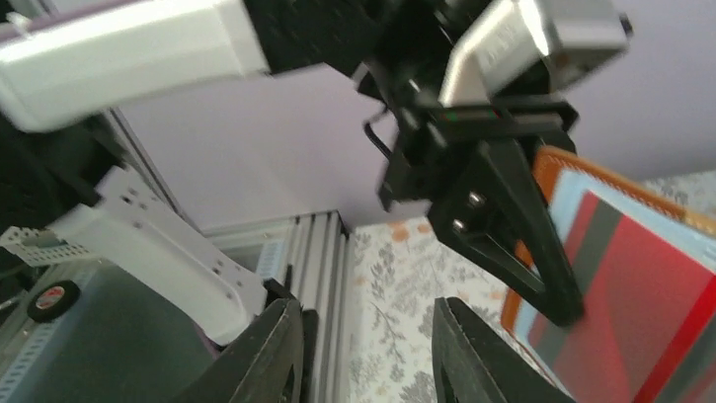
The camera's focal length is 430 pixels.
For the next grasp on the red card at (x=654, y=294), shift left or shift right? right
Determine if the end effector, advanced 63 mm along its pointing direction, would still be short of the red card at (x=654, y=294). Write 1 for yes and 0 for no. 0
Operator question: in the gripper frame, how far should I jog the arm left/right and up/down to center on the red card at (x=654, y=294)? right: 92 mm, down: 24 mm
